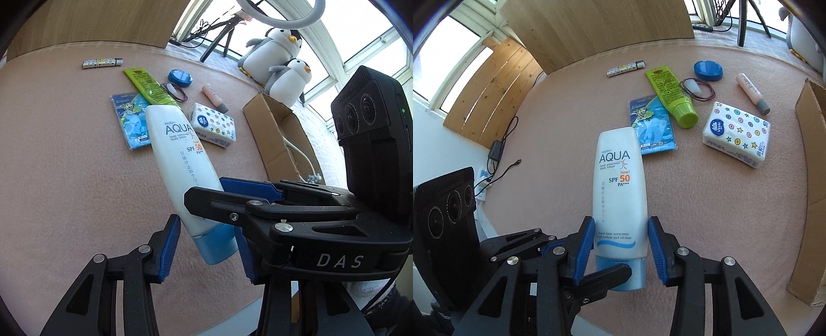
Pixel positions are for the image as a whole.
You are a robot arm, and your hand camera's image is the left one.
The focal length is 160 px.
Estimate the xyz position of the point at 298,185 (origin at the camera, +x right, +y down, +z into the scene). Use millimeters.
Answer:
(78, 8, 120)

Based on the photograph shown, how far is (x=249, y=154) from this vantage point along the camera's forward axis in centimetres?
29.3

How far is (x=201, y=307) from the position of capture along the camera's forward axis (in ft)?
0.47

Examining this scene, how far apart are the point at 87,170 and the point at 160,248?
135 millimetres

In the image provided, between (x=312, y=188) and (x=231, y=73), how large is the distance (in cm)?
47.5

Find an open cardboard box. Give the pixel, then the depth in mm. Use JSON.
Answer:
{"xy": [281, 139], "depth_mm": 259}

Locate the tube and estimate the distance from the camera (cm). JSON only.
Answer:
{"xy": [183, 165], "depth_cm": 11.1}

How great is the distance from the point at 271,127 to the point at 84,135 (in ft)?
1.01

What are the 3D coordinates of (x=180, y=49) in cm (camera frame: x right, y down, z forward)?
(-7.8, -37.8, 35.4)

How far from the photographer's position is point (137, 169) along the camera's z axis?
0.571 ft

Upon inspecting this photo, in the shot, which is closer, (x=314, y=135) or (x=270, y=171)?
(x=270, y=171)

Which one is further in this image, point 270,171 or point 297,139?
point 297,139

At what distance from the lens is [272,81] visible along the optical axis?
0.44m

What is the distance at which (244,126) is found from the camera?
324mm

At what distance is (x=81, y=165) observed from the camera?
13.8 centimetres

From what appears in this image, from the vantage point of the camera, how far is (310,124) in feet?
2.49

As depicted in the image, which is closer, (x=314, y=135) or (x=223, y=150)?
(x=223, y=150)

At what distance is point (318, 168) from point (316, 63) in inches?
28.79

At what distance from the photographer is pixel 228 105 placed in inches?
12.87
